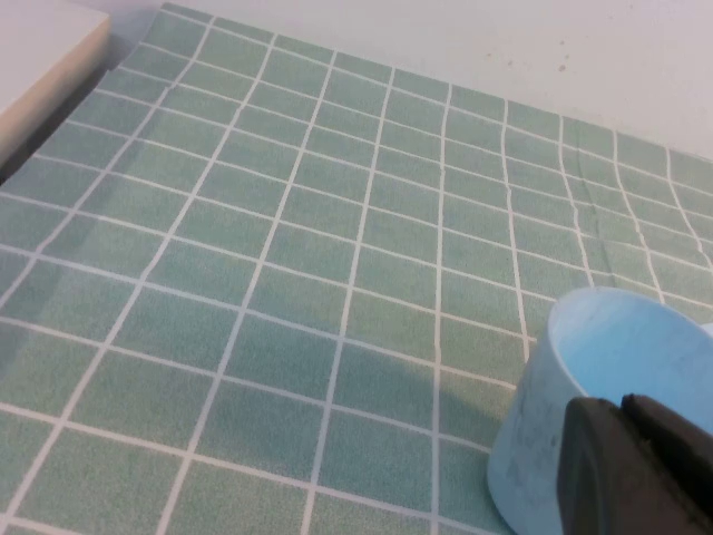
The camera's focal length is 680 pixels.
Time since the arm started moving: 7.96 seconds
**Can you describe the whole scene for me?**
A green surface with a grid of white lines fills most of the view, with a pale surface beyond it. A light blue cup is at the lower right, next to the black gripper. Part of a beige object shows in the upper left corner.

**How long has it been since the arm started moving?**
It has been 7.96 seconds since the arm started moving.

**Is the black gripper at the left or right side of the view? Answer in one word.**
Right

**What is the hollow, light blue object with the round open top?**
A light blue cup

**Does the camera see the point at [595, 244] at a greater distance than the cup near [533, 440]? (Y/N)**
Y

